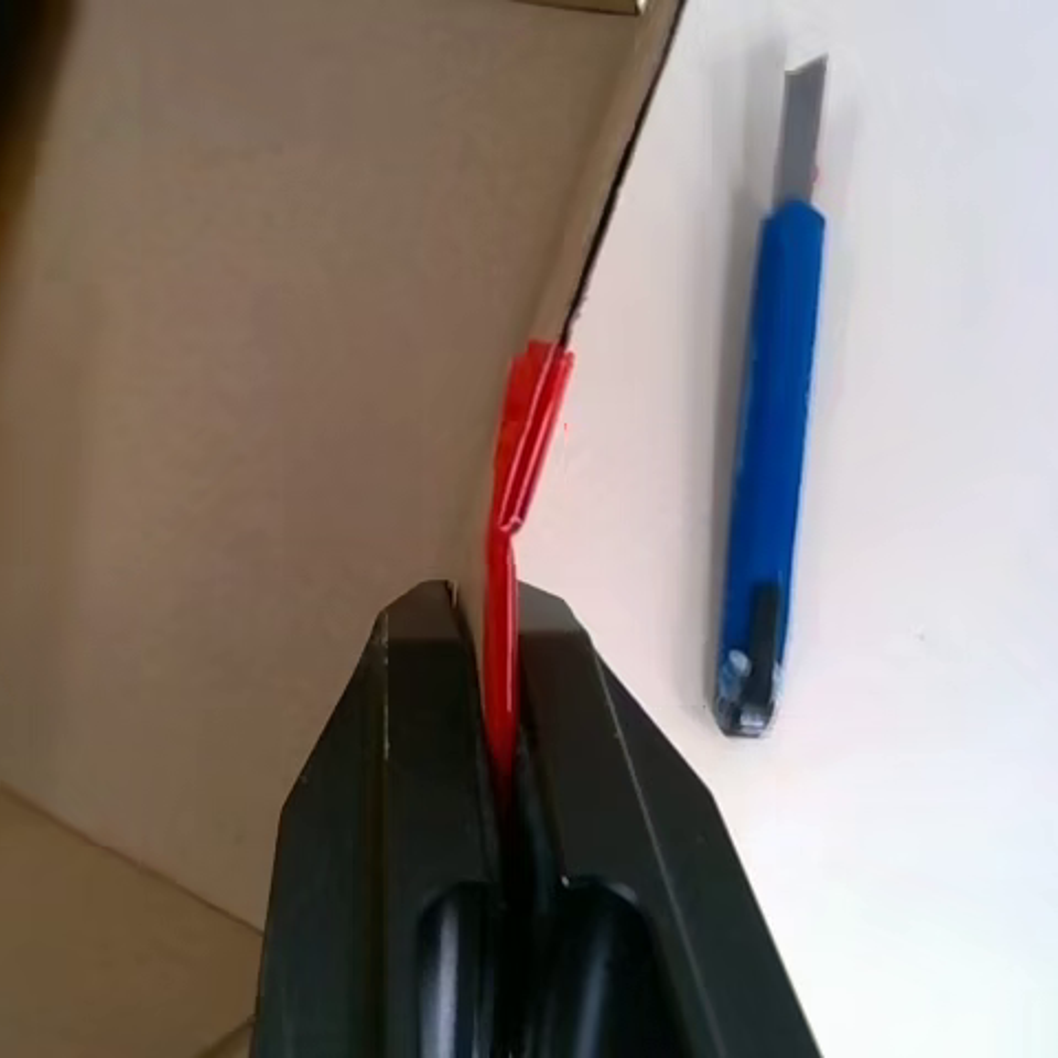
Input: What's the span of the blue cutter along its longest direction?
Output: 16.4 cm
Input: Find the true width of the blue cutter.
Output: 1.5 cm
